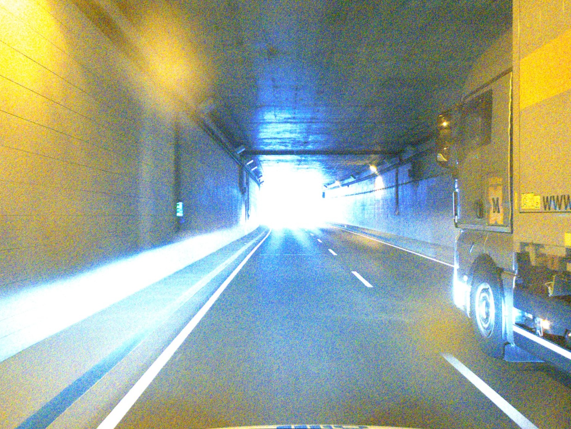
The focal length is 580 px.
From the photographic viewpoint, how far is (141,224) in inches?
400

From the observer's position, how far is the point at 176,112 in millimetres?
13463

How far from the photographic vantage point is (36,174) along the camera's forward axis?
5.90 meters

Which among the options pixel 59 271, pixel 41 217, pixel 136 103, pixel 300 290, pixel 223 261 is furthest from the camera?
pixel 223 261

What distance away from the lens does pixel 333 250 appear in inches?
922

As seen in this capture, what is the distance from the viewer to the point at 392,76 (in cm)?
1395

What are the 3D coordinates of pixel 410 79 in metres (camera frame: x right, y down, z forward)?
(3.16, -3.22, 14.43)

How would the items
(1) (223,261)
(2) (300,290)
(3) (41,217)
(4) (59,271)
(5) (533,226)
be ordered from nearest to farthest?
(5) (533,226), (3) (41,217), (4) (59,271), (2) (300,290), (1) (223,261)

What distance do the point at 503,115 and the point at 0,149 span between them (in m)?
4.95

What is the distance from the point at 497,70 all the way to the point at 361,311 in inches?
168

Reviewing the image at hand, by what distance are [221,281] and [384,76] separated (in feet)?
20.1

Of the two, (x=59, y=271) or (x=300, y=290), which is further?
(x=300, y=290)

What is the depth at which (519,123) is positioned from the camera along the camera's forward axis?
542 centimetres

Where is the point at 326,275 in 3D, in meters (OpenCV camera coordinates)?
(1.01, 1.43, 14.17)

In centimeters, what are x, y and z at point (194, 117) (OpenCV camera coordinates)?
(-246, -247, 1553)

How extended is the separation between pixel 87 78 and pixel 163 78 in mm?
4152

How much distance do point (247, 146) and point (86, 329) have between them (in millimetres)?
22281

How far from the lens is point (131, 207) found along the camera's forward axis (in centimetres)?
959

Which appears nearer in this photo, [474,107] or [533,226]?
[533,226]

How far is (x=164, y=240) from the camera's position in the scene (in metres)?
12.1

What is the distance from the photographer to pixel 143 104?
10446 mm

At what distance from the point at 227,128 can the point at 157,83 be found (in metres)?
11.3

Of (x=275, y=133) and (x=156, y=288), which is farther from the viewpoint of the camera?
(x=275, y=133)
